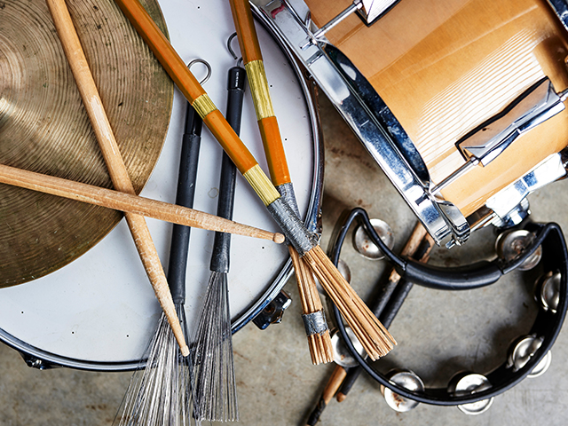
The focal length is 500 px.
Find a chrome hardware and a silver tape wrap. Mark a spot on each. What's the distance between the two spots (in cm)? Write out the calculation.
Chrome hardware: at (507, 128), depth ≈ 35.4 cm
Silver tape wrap: at (292, 226), depth ≈ 39.6 cm
Gap in the image plane ≈ 16.6 cm
Depth gap = 39.6 - 35.4 = 4.2 cm
Total distance = √(gap in the image plane² + depth gap²) = √(16.6² + 4.2²) = 17.1 cm
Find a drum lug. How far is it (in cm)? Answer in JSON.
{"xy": [272, 311], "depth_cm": 44.5}
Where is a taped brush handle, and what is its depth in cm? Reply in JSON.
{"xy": [228, 171], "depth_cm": 41.5}
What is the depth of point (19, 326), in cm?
41.9
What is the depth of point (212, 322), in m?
0.418
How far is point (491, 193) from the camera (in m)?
0.390
